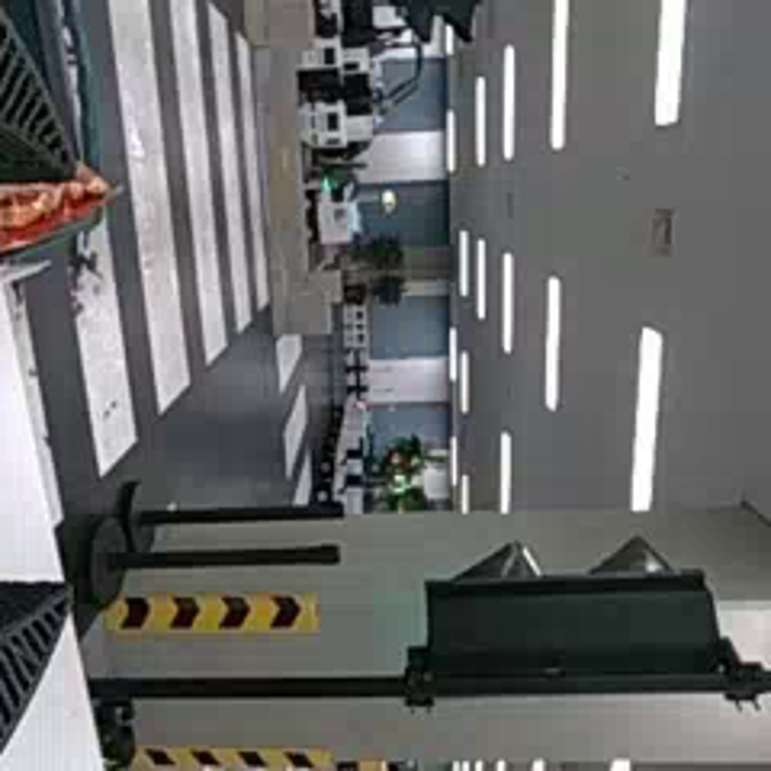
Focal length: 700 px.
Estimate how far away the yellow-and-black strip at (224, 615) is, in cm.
261.9
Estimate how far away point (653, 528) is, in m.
2.975
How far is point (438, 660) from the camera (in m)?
1.763
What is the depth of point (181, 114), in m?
3.831
